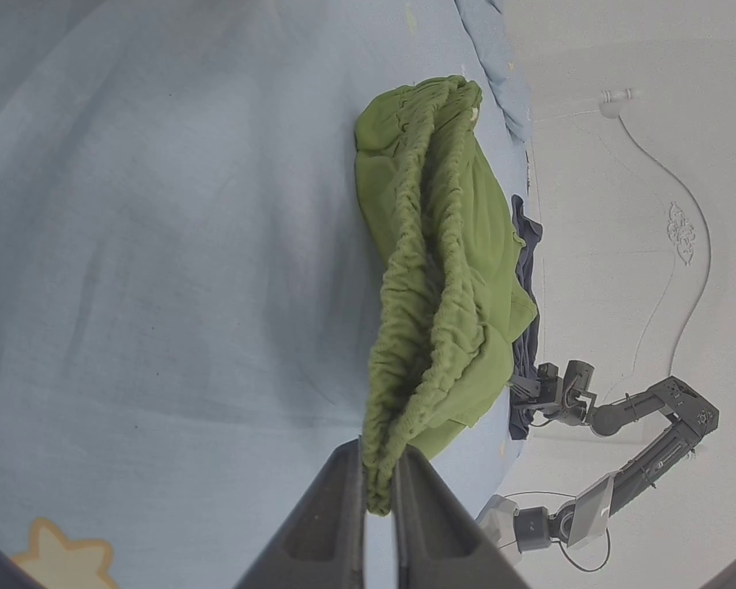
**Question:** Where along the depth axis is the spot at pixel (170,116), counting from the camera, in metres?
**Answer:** That's 0.079 metres.

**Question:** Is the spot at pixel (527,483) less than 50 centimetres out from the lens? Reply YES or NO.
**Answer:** NO

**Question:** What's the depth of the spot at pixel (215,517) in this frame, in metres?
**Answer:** That's 0.086 metres.

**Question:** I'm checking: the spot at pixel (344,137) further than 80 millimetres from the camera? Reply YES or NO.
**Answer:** YES

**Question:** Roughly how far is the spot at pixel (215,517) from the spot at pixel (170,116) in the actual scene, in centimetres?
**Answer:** That's roughly 13.9 centimetres.

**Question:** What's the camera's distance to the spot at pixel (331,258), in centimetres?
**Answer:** It's about 14.5 centimetres away.

